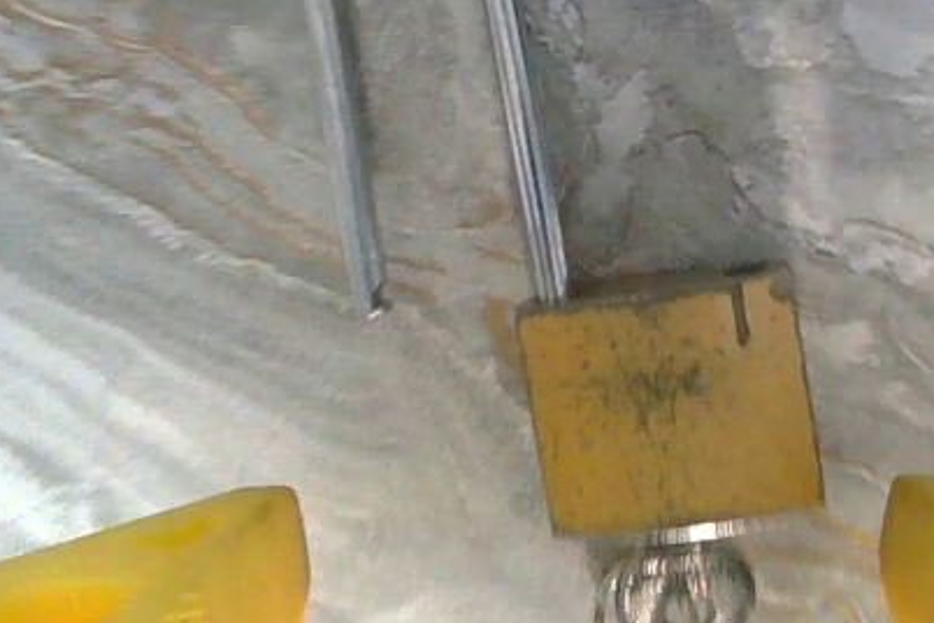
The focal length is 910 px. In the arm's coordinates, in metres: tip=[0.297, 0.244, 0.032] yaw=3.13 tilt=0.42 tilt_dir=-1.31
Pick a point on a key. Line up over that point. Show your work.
Key: pixel (674, 605)
Spot straight below the gripper: (600, 515)
Offset right in the image ~ 0.008 m
Offset up in the image ~ -0.016 m
Image right, in the arm's axes = (cos(yaw), sin(yaw)) = (cos(3.13), sin(3.13)) = (-1.000, 0.012)
Image up, in the arm's axes = (-sin(yaw), cos(yaw)) = (-0.012, -1.000)
Move = offset right * image right + offset up * image up = 0.008 * (-1.000, 0.012) + (-0.016) * (-0.012, -1.000) = (-0.008, 0.016) m
Goal = tip + move = (0.297, 0.244) + (-0.008, 0.016) = (0.289, 0.260) m
Distance to move = sqrt((-0.008)**2 + 0.016**2) = 0.018 m
Lined up before the move (within 0.02 m)? 0.018 < 0.02, so yes
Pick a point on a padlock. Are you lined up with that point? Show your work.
Padlock: pixel (670, 400)
Spot straight below the gripper: (600, 515)
Offset right in the image ~ 0.008 m
Offset up in the image ~ 0.013 m
Image right, in the arm's axes = (cos(yaw), sin(yaw)) = (cos(3.13), sin(3.13)) = (-1.000, 0.012)
Image up, in the arm's axes = (-sin(yaw), cos(yaw)) = (-0.012, -1.000)
Move = offset right * image right + offset up * image up = 0.008 * (-1.000, 0.012) + 0.013 * (-0.012, -1.000) = (-0.008, -0.013) m
Goal = tip + move = (0.297, 0.244) + (-0.008, -0.013) = (0.289, 0.231) m
Distance to move = sqrt((-0.008)**2 + (-0.013)**2) = 0.015 m
Lined up (within 0.02 m)? 0.015 < 0.02, so yes
